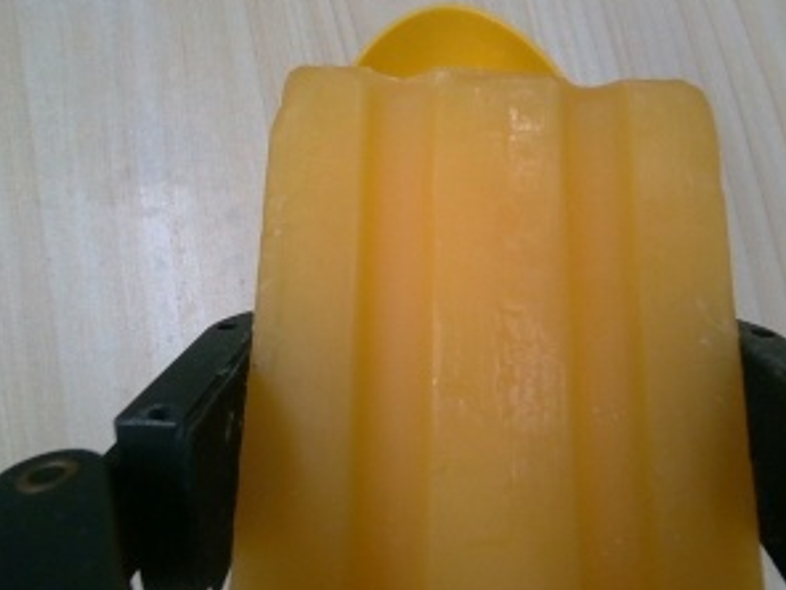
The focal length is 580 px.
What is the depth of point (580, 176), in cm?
8.2
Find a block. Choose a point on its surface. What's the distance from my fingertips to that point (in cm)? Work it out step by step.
Where the fingertips would meet: pixel (472, 333), depth ≈ 11.2 cm
Block: pixel (489, 312), depth ≈ 7.7 cm
Ahead = object depth − fingertip depth = 7.7 − 11.2 = -3.5 cm
Right of the fingertips ≈ 0.0 cm
Down from the fingertips ≈ -0.5 cm
Straight-line distance = √(ahead² + right² + down²) = √((-3.5)² + 0.0² + (-0.5)²) = 3.5 cm
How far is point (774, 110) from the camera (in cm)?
21.0
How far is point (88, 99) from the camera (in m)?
0.206
